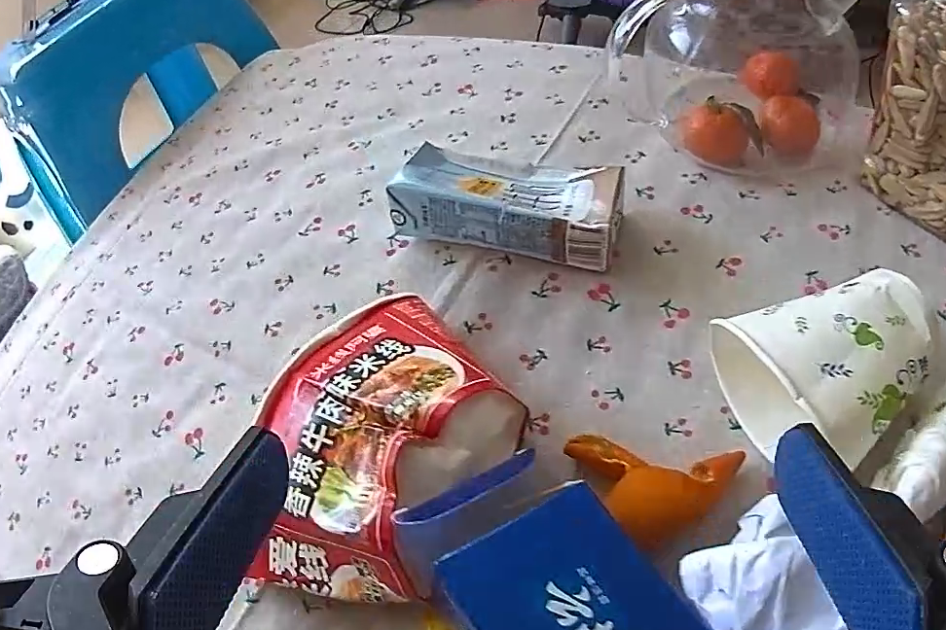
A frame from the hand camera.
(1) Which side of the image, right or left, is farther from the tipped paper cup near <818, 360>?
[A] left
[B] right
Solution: A
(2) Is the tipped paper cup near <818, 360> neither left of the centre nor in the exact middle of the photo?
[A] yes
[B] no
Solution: A
